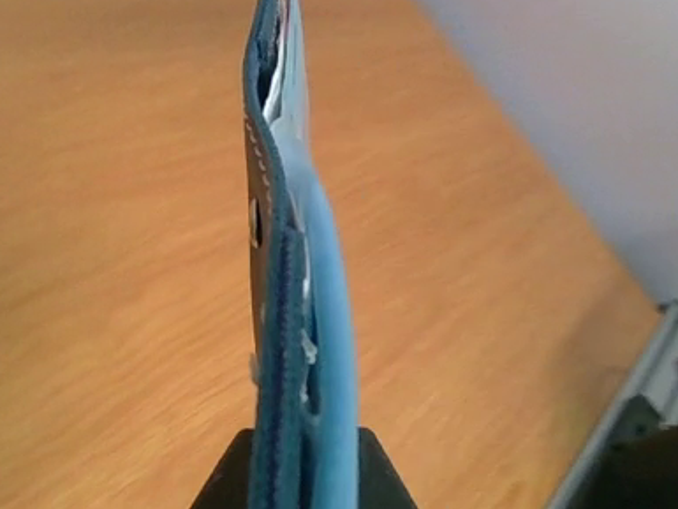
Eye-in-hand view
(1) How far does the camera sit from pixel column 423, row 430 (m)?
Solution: It's roughly 0.425 meters from the lens.
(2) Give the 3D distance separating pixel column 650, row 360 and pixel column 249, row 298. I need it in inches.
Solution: Roughly 17.0 inches in a straight line.
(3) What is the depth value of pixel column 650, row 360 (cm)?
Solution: About 65.3 centimeters from the camera.
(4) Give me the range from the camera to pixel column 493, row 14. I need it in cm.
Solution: It's 76.0 centimeters away.
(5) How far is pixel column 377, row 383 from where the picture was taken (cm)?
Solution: Depth: 42.2 centimeters.
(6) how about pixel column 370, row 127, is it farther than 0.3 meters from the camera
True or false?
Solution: True
